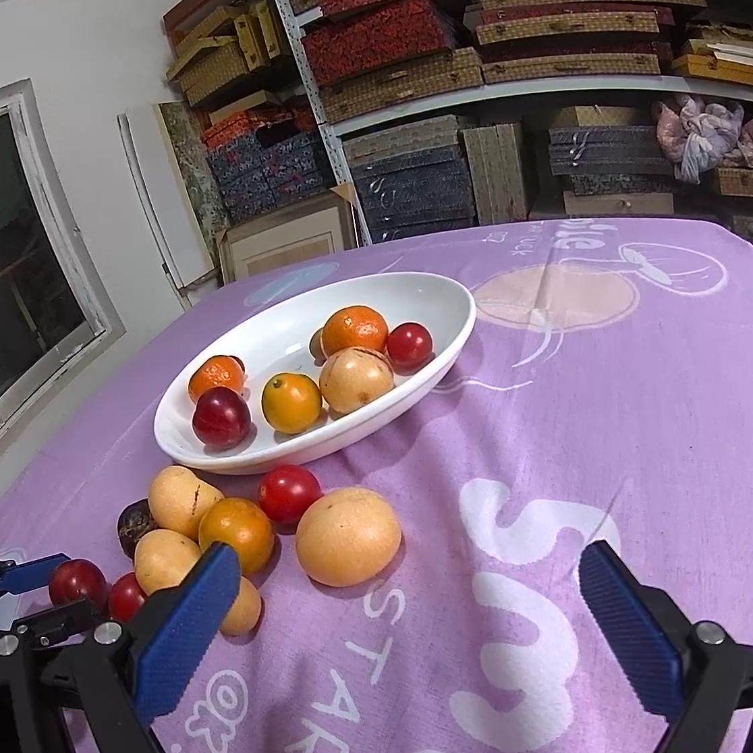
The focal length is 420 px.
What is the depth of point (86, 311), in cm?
113.8
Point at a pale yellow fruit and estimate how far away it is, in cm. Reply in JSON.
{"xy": [165, 556], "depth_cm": 16.5}
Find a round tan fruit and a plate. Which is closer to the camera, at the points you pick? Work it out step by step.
Round tan fruit: at (349, 535), depth ≈ 16.1 cm
Plate: at (270, 340), depth ≈ 38.3 cm
Compare the depths: 16.1 < 38.3
Closer to the camera: round tan fruit
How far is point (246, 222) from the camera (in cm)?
139.1
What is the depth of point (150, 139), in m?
1.084
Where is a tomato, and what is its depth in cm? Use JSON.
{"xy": [289, 490], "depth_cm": 19.7}
